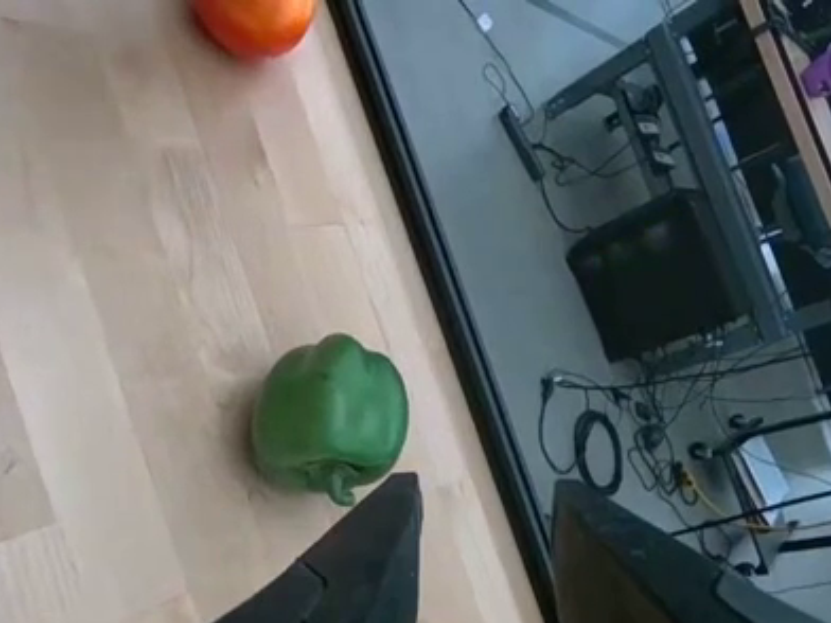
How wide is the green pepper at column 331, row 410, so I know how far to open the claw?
7.8 cm
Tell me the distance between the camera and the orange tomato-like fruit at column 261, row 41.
41.9 cm
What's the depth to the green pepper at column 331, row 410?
33.9 cm
